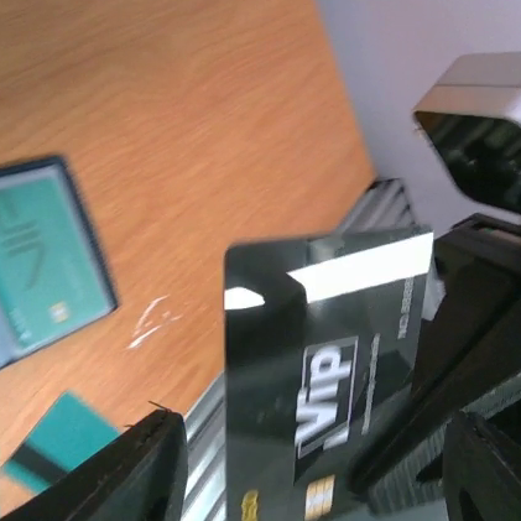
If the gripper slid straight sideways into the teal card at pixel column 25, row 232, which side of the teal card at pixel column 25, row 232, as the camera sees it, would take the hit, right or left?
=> Right.
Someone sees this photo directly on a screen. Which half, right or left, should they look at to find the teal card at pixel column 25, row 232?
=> Left.
